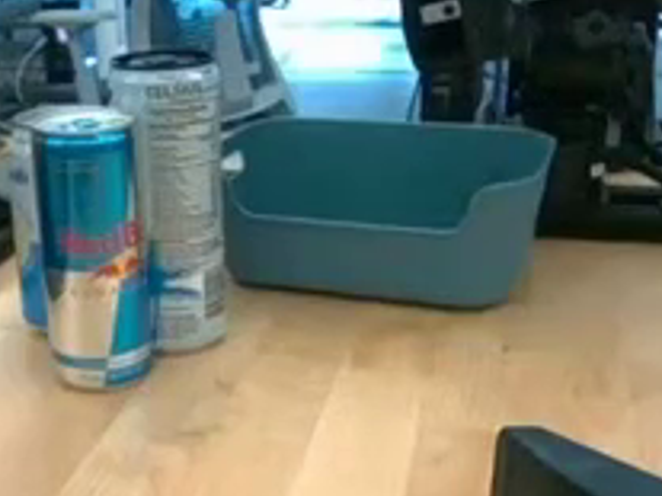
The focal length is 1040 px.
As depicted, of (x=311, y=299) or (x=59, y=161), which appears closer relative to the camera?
(x=59, y=161)

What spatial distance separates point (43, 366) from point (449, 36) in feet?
0.987

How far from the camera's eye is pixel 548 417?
0.536 meters

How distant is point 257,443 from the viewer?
1.659 feet

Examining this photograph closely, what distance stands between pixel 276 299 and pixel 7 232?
221 mm

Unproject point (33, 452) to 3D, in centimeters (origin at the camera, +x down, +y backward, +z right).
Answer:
(10.1, -49.2, -14.6)

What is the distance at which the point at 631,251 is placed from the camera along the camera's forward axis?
2.514ft

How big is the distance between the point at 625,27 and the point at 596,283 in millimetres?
161

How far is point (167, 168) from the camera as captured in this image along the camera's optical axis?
561mm

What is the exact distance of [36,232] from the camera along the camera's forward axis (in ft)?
1.866

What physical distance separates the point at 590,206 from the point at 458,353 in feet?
0.751

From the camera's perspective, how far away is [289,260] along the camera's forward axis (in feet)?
2.230

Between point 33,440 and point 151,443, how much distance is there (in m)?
0.060

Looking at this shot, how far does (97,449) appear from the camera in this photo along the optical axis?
1.620 ft

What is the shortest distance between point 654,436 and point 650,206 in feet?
1.036

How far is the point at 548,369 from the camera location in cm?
58.7

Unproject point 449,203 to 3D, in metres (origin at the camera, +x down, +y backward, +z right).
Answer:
(-0.030, -0.737, 0.078)

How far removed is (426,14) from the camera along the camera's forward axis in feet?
1.993

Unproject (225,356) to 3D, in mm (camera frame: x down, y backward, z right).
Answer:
(63, -594, -62)
